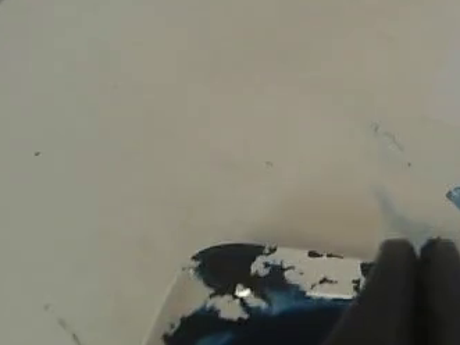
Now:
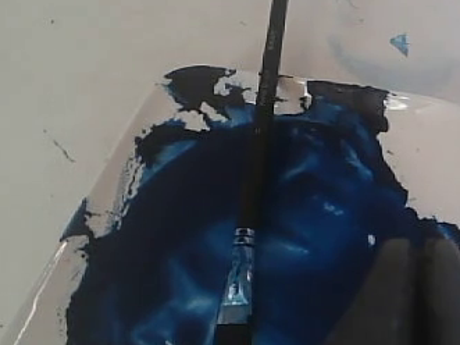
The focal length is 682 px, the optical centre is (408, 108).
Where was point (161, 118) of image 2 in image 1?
[191, 307]
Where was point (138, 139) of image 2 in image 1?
[166, 336]
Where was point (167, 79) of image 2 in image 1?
[195, 262]
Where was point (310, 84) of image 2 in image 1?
[365, 266]
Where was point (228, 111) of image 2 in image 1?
[268, 295]
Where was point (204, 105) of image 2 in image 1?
[240, 287]
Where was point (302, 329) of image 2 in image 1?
out of view
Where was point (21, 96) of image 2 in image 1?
[15, 259]
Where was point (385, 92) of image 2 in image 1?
hidden
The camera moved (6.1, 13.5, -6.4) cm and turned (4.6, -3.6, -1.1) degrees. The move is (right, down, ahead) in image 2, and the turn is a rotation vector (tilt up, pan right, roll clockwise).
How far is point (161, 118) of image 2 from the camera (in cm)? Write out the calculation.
Match in image 1: (191, 307)
Lens distortion: small
Corrected for the turn = (191, 307) rotated by (-4.6, 3.6, 1.1) degrees = (228, 360)
Disparity in y = 360 - 118 = 242 px
Pixels from centre = 360 - 108 = 252 px
Depth = (focal length * move down - pixels from centre * move ahead) / disparity = (682 * 13.5 - 252 * (-6.4)) / 242 = (9207 - (-1612.8)) / 242 = 10819.8 / 242 = 44.7 cm
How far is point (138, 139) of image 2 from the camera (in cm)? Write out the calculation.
Match in image 1: (166, 336)
Lens distortion: small
Corrected for the turn = (166, 336) rotated by (-4.6, 3.6, 1.1) degrees = (202, 389)
Disparity in y = 389 - 139 = 250 px
Pixels from centre = 389 - 108 = 281 px
Depth = (focal length * move down - pixels from centre * move ahead) / disparity = (682 * 13.5 - 281 * (-6.4)) / 250 = (9207 - (-1798.4)) / 250 = 11005.4 / 250 = 44.0 cm
